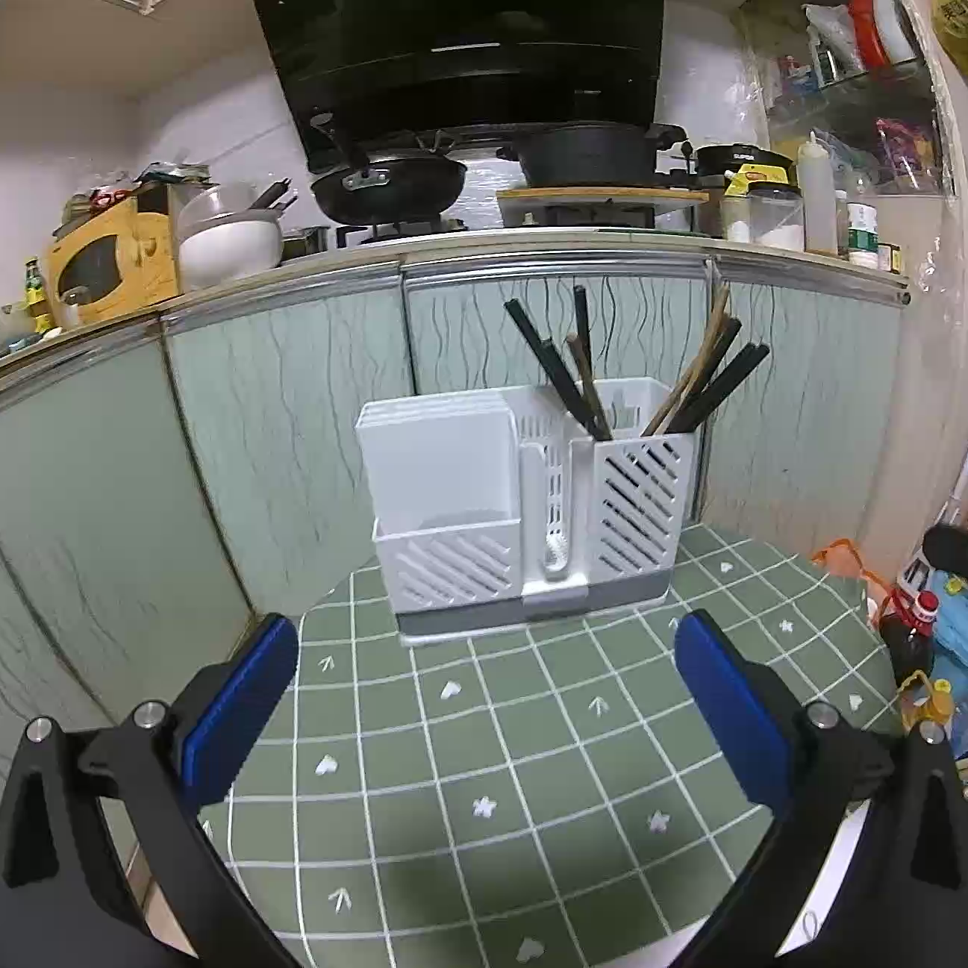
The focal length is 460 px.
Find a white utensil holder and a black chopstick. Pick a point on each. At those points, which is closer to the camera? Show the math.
White utensil holder: at (593, 538), depth ≈ 33.5 cm
Black chopstick: at (751, 356), depth ≈ 25.6 cm
Depths: 25.6 < 33.5
Closer to the camera: black chopstick
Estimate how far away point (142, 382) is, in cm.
59.6
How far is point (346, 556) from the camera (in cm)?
82.2
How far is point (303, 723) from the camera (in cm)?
29.0
